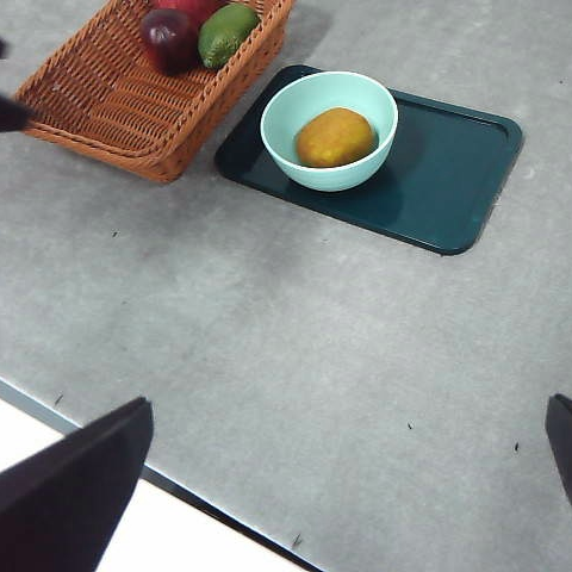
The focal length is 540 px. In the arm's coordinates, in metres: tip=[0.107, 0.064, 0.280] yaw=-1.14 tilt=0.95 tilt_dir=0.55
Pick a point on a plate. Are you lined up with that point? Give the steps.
Plate: pixel (447, 173)
Spot straight below the gripper: (411, 552)
Offset right in the image ≈ 0.051 m
Offset up in the image ≈ 0.312 m
Image right, in the arm's axes = (cos(yaw), sin(yaw)) = (cos(-1.14), sin(-1.14)) = (0.418, -0.909)
Image up, in the arm's axes = (-sin(yaw), cos(yaw)) = (0.909, 0.418)
Move = offset right * image right + offset up * image up = 0.051 * (0.418, -0.909) + 0.312 * (0.909, 0.418) = (0.305, 0.084) m
Goal = tip + move = (0.107, 0.064) + (0.305, 0.084) = (0.412, 0.148) m
Distance to move = sqrt(0.305^2 + 0.084^2) = 0.316 m
Lined up (within 0.02 m)? 0.316 >= 0.02, so no
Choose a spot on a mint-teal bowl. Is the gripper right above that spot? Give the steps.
Mint-teal bowl: pixel (286, 100)
Spot straight below the gripper: (411, 552)
Offset right in the image ≈ -0.090 m
Offset up in the image ≈ 0.364 m
Image right, in the arm's axes = (cos(yaw), sin(yaw)) = (cos(-1.14), sin(-1.14)) = (0.418, -0.909)
Image up, in the arm's axes = (-sin(yaw), cos(yaw)) = (0.909, 0.418)
Move = offset right * image right + offset up * image up = -0.090 * (0.418, -0.909) + 0.364 * (0.909, 0.418) = (0.293, 0.234) m
Goal = tip + move = (0.107, 0.064) + (0.293, 0.234) = (0.400, 0.298) m
Distance to move = sqrt(0.293^2 + 0.234^2) = 0.375 m
Lined up (within 0.02 m)? 0.375 >= 0.02, so no
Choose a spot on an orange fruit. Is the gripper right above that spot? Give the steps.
Orange fruit: pixel (336, 136)
Spot straight below the gripper: (411, 552)
Offset right in the image ≈ -0.045 m
Offset up in the image ≈ 0.321 m
Image right, in the arm's axes = (cos(yaw), sin(yaw)) = (cos(-1.14), sin(-1.14)) = (0.418, -0.909)
Image up, in the arm's axes = (-sin(yaw), cos(yaw)) = (0.909, 0.418)
Move = offset right * image right + offset up * image up = -0.045 * (0.418, -0.909) + 0.321 * (0.909, 0.418) = (0.273, 0.175) m
Goal = tip + move = (0.107, 0.064) + (0.273, 0.175) = (0.380, 0.239) m
Distance to move = sqrt(0.273^2 + 0.175^2) = 0.324 m
Lined up (within 0.02 m)? 0.324 >= 0.02, so no
